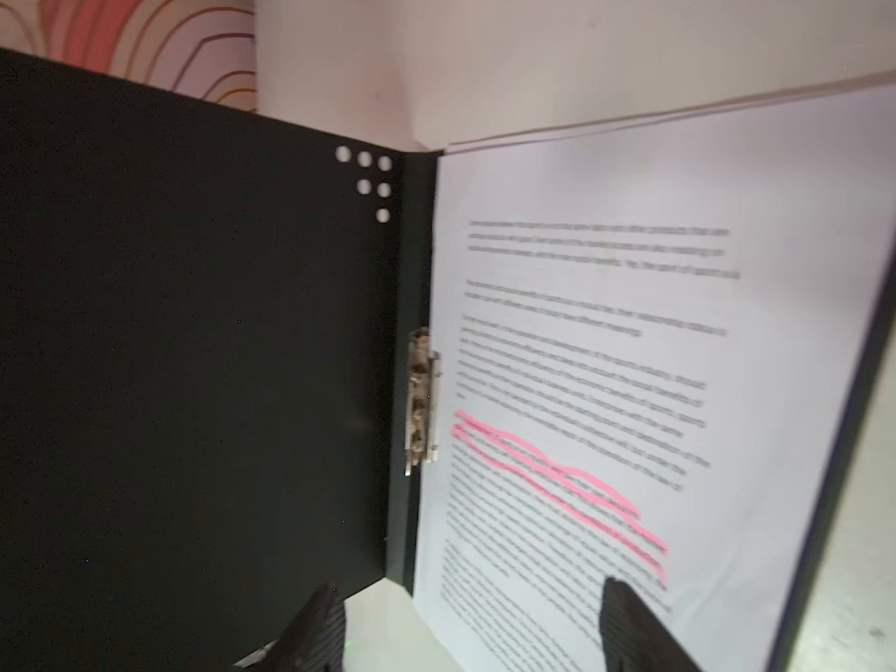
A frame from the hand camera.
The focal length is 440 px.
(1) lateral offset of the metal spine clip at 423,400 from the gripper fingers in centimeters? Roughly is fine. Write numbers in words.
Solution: left: three centimetres
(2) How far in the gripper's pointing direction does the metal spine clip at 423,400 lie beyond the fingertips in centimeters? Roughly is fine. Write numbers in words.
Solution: twenty centimetres
